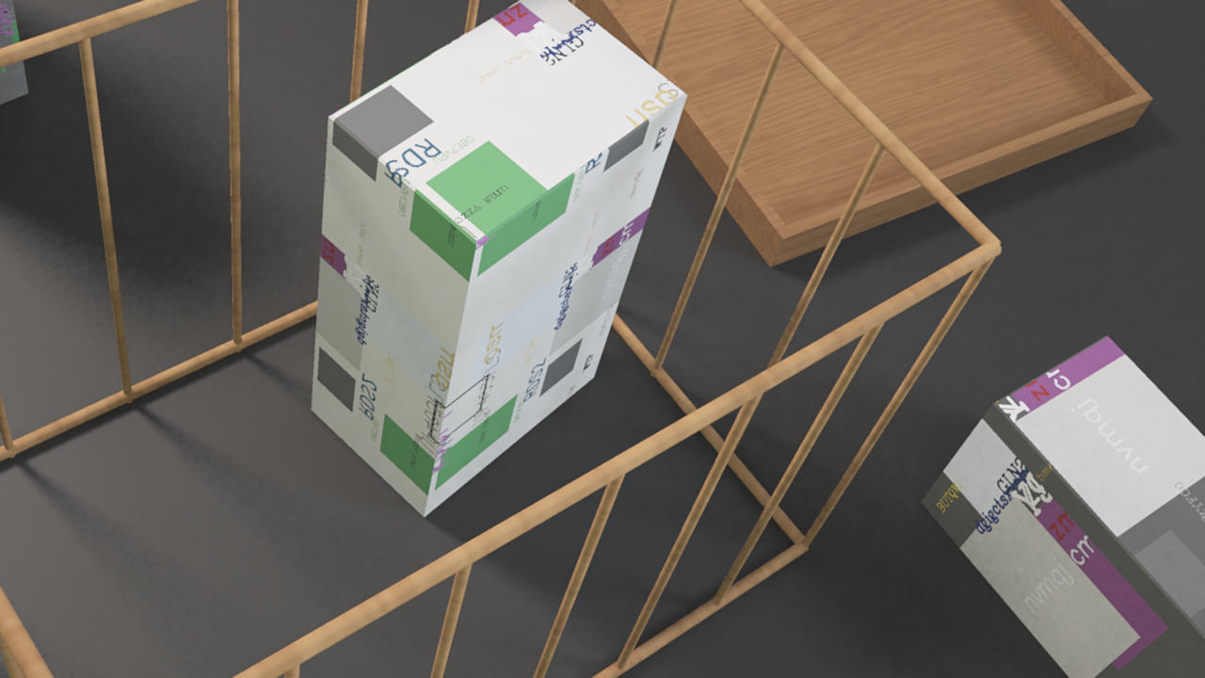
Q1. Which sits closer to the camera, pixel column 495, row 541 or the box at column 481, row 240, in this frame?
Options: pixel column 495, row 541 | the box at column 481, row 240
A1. pixel column 495, row 541

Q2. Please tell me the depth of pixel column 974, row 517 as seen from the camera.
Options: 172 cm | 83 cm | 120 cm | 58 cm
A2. 58 cm

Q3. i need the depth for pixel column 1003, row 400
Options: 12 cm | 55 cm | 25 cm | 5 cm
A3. 55 cm

